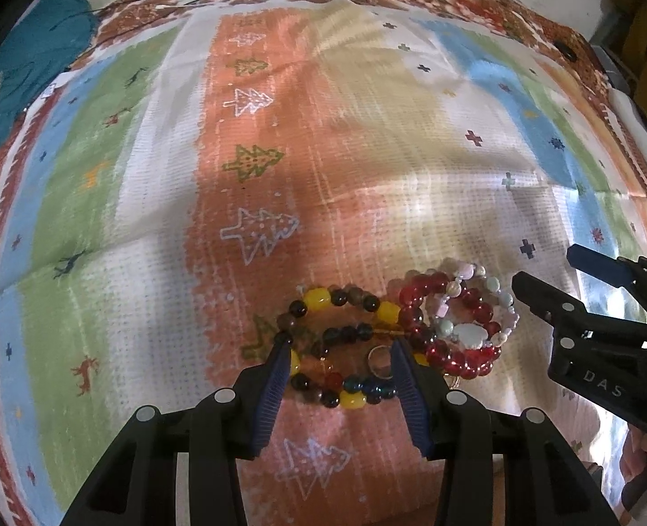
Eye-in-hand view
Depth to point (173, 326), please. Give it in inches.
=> Roughly 5.3 inches from the viewpoint.
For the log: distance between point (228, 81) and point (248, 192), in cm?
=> About 13.9 centimeters, straight-line.
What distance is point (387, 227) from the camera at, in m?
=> That's 0.164 meters.
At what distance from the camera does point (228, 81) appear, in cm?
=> Roughly 20.7 centimeters.
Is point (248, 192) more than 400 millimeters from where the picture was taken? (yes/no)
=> no
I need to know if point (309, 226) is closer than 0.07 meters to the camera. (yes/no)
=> no
